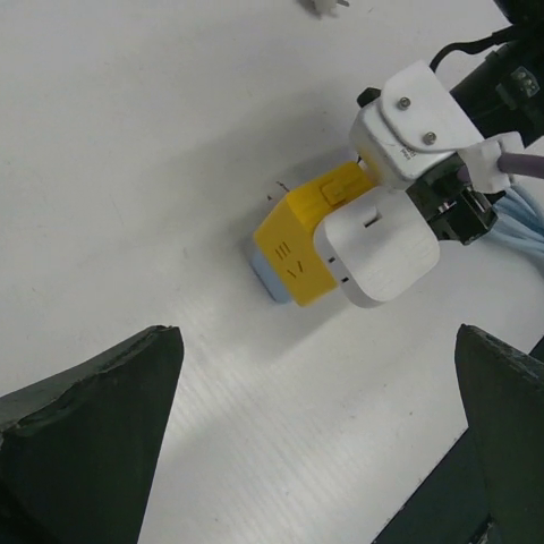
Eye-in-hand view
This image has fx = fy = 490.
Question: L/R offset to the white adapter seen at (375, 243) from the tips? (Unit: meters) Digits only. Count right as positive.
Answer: 0.022

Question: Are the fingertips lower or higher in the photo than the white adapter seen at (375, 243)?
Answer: Lower

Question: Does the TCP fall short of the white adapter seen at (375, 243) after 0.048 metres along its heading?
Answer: Yes

